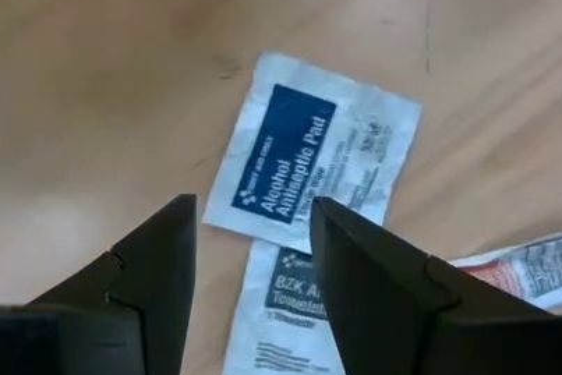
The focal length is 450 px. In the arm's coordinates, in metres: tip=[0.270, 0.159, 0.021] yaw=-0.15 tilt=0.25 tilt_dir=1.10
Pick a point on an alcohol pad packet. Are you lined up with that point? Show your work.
Alcohol pad packet: at (313, 156)
Where the gripper would land: (243, 203)
Offset right in the picture ≈ 0.020 m
Offset up in the picture ≈ 0.013 m
Picture right, in the arm's axes = (cos(yaw), sin(yaw)) = (cos(-0.15), sin(-0.15)) = (0.989, -0.149)
Picture up, in the arm's axes = (-sin(yaw), cos(yaw)) = (0.149, 0.989)
Move = offset right * picture right + offset up * picture up = 0.020 * (0.989, -0.149) + 0.013 * (0.149, 0.989) = (0.022, 0.010) m
New position = tip + move = (0.270, 0.159) + (0.022, 0.010) = (0.292, 0.169) m
Distance to move = sqrt(0.022^2 + 0.010^2) = 0.024 m
Lined up (within 0.02 m)? 0.024 >= 0.02, so no
